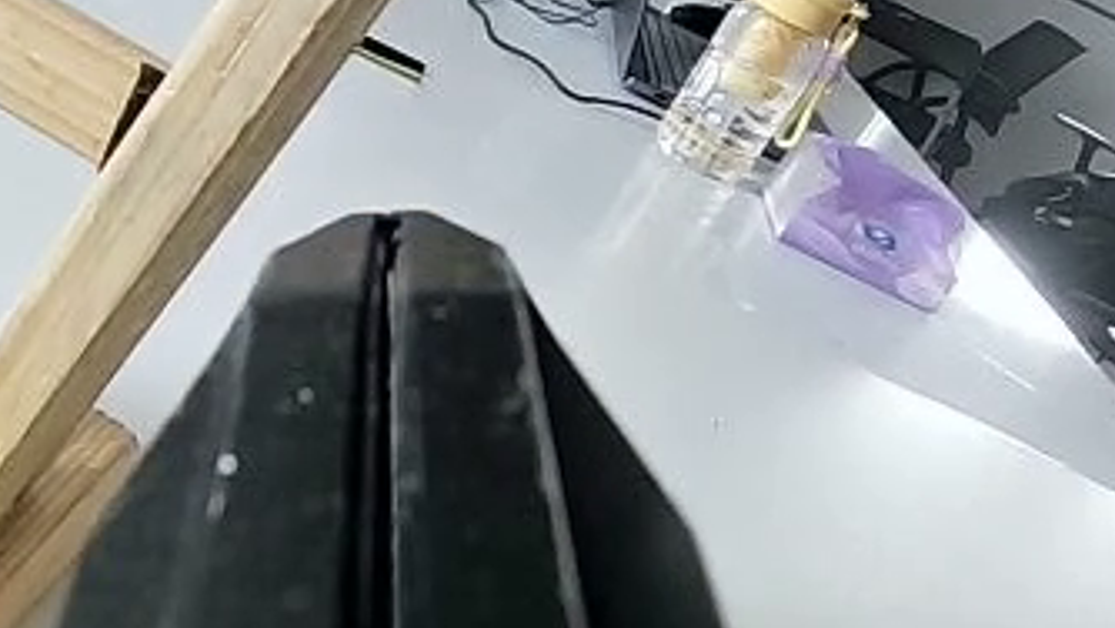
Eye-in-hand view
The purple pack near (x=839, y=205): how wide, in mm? 80 mm
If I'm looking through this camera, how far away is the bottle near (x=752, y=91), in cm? 73.8 cm
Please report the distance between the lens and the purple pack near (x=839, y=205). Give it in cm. 69.3 cm
